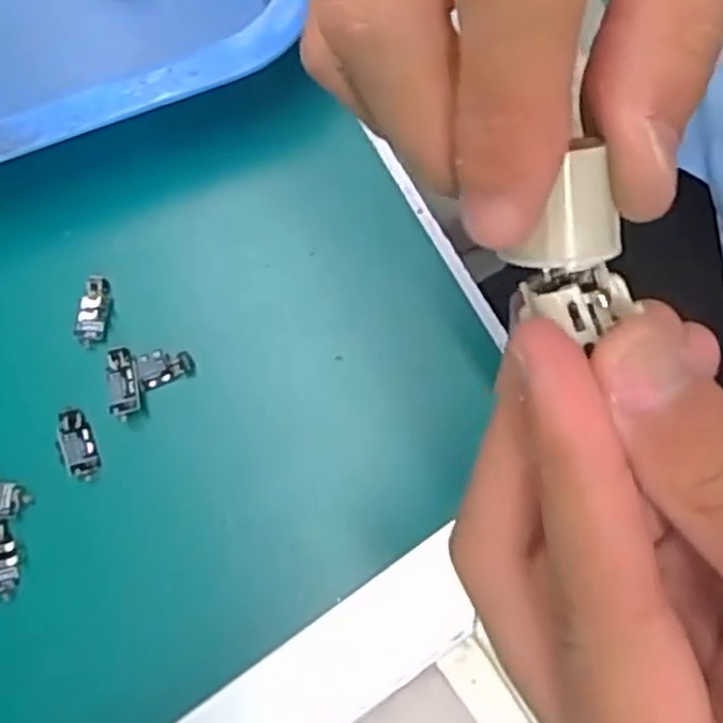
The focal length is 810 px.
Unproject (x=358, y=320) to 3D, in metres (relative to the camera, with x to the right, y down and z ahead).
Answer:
(-0.001, -0.016, 0.299)

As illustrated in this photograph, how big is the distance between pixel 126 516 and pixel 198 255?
9.7 cm

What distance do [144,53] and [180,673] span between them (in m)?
0.236

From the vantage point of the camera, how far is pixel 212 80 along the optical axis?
28.4cm

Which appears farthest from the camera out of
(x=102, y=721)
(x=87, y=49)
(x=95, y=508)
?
(x=87, y=49)

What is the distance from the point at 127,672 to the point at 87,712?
16 millimetres

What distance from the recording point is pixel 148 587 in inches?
10.99

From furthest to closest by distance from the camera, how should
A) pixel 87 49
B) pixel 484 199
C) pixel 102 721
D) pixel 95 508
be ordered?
pixel 87 49
pixel 95 508
pixel 102 721
pixel 484 199

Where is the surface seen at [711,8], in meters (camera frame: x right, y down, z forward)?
(0.056, -0.057, 0.124)

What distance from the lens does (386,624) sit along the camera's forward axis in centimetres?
25.9

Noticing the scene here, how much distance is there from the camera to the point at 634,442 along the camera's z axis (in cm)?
12.7

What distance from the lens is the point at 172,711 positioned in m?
0.260

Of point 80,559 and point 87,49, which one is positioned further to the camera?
point 87,49

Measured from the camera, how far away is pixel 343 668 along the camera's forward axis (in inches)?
10.09

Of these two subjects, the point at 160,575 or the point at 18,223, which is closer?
the point at 160,575

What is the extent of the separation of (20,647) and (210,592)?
6.6 cm

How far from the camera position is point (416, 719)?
26.5 centimetres

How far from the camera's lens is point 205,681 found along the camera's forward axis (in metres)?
0.262

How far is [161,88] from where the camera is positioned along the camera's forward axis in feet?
0.927

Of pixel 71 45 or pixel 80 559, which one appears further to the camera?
pixel 71 45

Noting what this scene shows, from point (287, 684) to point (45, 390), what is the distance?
0.451ft

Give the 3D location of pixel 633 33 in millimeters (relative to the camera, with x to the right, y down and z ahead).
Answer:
(43, -52, 123)

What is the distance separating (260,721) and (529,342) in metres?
0.175
